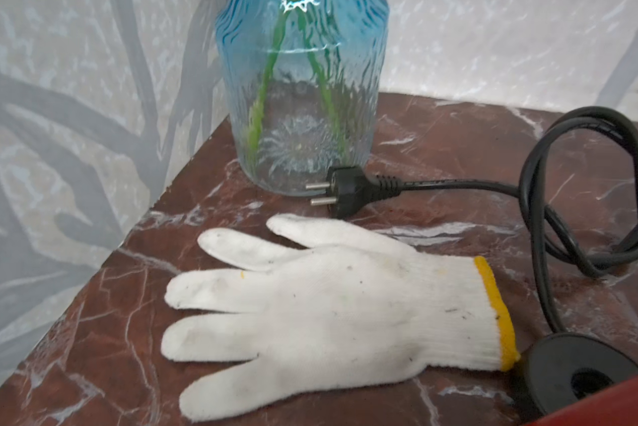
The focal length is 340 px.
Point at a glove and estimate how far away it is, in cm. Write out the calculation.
Location: (324, 313)
Edge pixels: (165, 331), (493, 275)
Size in the image = sqrt((493 - 165)^2 + (331 - 275)^2) = 333 px
True size: about 21.0 cm
Distance = focal length * true size / size in the image = 340 * 21.0 / 333 = 21.4 cm
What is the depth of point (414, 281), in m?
0.218
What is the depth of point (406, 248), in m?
0.234
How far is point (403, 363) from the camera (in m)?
0.190
